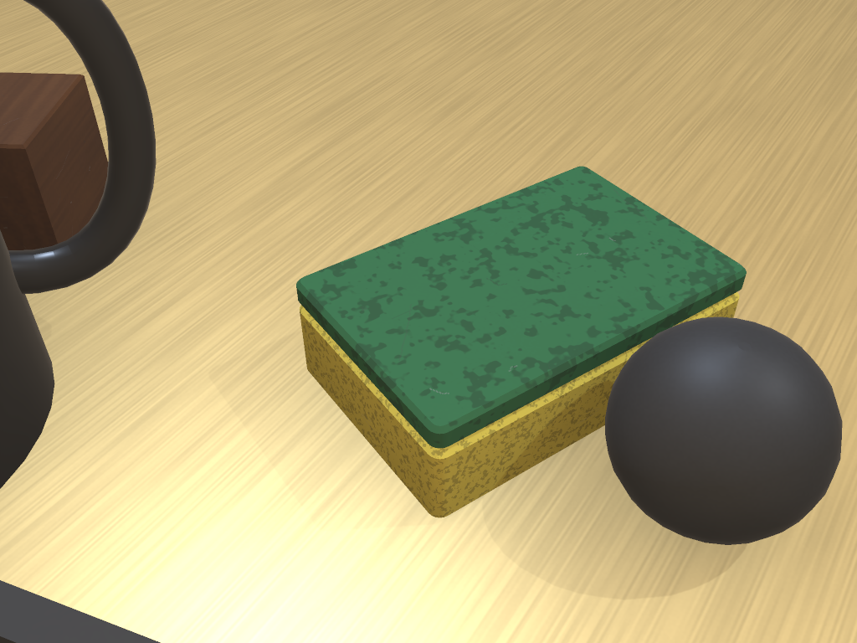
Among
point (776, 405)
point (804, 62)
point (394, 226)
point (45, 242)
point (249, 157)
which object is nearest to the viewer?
point (776, 405)

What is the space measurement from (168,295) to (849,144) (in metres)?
0.222

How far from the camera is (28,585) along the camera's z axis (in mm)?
170

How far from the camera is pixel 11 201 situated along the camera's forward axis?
0.744 feet

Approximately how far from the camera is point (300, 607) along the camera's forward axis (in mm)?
166

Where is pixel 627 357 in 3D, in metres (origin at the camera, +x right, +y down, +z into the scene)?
(0.042, 0.008, 0.187)

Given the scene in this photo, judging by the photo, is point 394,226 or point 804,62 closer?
point 394,226

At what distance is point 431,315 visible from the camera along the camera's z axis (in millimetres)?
186

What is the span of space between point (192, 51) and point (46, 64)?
55mm

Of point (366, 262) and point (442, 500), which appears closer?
point (442, 500)

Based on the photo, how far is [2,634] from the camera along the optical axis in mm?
80

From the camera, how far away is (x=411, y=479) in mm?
180

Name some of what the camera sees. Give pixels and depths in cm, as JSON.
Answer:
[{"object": "ball", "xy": [723, 430], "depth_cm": 15.0}]

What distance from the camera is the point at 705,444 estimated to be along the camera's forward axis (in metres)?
0.151

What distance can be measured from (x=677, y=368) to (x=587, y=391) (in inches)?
1.18

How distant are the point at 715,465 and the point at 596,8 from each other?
28.1 cm

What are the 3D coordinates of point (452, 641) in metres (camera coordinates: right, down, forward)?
(0.004, 0.058, 0.160)

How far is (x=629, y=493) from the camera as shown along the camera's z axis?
16.8 cm
